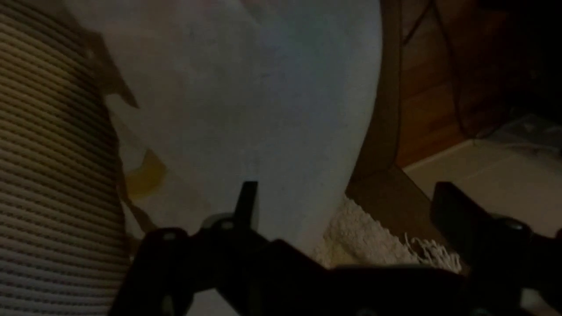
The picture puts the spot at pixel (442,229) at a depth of 15.0 centimetres.
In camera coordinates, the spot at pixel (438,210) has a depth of 15.5 centimetres.
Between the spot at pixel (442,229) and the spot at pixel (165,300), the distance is 12.5 centimetres.
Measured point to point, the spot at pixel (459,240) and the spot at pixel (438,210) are 2.1 centimetres apart.
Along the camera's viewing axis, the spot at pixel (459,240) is 13.6 centimetres out.
